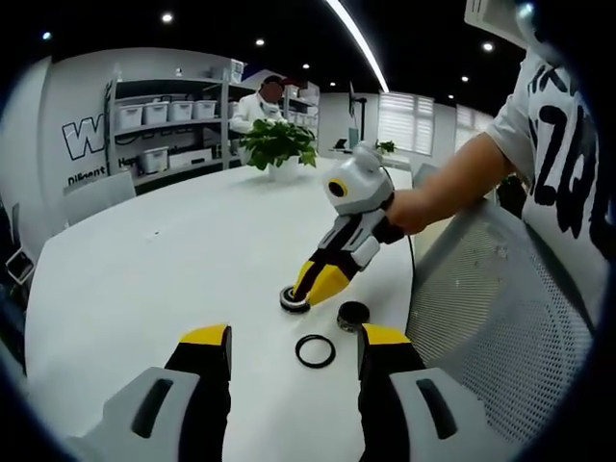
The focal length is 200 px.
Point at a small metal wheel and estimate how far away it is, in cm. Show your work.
Position in the image: (295, 307)
Edges: (282, 291), (302, 313)
Apparent span = sqrt((302 - 282)^2 + (313 - 291)^2) = 30 px
True span: about 4.1 cm
Depth = focal length * true span / apparent span = 200 * 4.1 / 30 = 27.3 cm
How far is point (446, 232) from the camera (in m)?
0.321
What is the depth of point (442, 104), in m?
3.623
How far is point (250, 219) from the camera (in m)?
0.538
